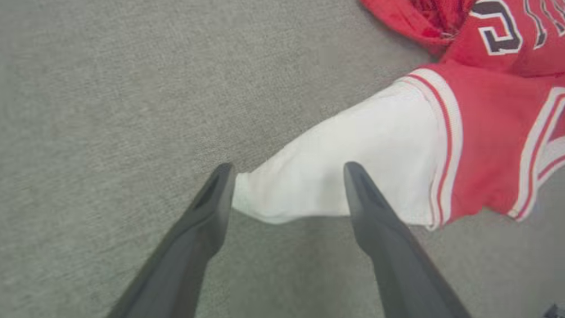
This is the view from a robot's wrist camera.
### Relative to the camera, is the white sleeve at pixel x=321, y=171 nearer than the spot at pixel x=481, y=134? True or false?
True

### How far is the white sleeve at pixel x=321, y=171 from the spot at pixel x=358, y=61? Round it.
10 centimeters

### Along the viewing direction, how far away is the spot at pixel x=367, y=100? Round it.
15 centimeters

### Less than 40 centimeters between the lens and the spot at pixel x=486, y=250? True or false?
True

